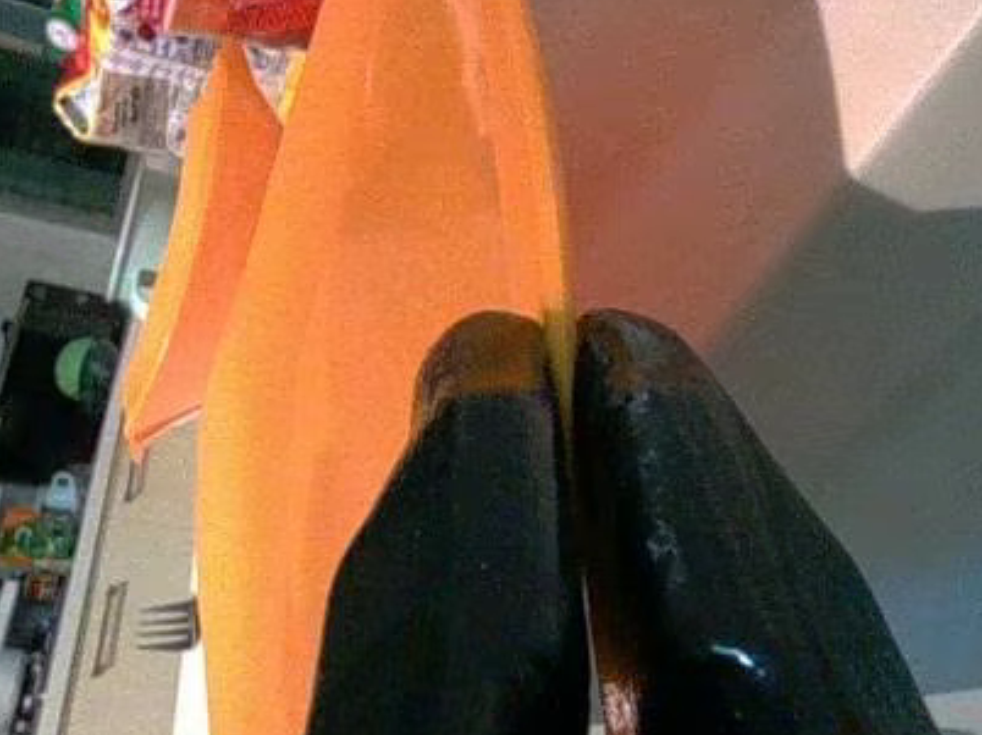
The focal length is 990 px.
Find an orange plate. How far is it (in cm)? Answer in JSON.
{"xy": [233, 130], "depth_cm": 36.9}
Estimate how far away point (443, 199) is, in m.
0.162
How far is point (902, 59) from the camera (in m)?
0.111
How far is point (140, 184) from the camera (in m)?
0.563
